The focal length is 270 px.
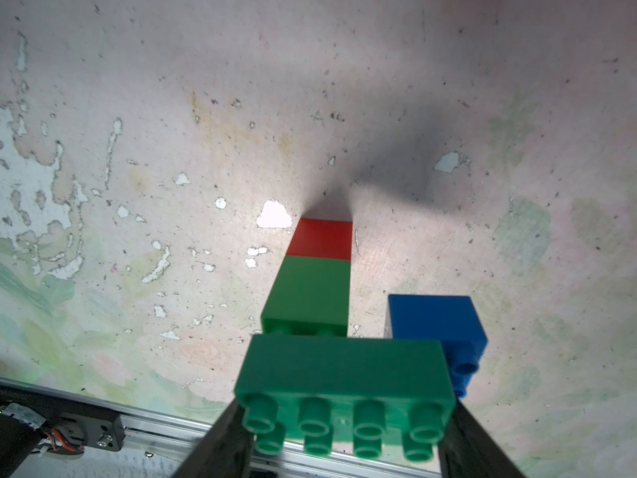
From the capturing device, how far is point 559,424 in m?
0.234

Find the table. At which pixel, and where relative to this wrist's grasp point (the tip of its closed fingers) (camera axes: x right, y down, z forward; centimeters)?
(490, 124), offset (7.6, -10.5, 3.2)

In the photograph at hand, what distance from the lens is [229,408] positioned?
83 millimetres

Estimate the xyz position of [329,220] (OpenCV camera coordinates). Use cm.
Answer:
(0.7, -1.0, 15.9)

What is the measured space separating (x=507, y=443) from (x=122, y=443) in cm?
42.7

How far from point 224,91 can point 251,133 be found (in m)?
0.021

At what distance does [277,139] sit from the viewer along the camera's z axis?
0.142 meters

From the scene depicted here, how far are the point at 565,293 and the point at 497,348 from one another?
60 mm

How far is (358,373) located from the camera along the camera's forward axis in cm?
7.1

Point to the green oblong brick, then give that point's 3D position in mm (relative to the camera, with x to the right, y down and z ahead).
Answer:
(344, 363), at (8, 32, 74)

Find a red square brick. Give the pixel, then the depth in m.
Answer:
(321, 237), 0.143 m

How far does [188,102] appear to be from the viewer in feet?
0.458

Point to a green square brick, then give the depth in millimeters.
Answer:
(310, 294), 106 millimeters

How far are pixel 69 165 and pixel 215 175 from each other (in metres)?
0.084

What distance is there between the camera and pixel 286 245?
0.173 m

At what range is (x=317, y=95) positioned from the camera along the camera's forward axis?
130 mm

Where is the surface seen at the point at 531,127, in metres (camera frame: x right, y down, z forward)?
(0.103, -0.050, 0.124)

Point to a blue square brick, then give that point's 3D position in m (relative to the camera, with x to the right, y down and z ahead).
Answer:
(433,321), at (0.040, 0.026, 0.089)

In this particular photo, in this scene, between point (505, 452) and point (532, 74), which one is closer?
point (532, 74)

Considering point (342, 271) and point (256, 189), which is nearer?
point (342, 271)

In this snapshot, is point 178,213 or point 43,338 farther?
point 43,338

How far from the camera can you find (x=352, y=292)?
18.5cm
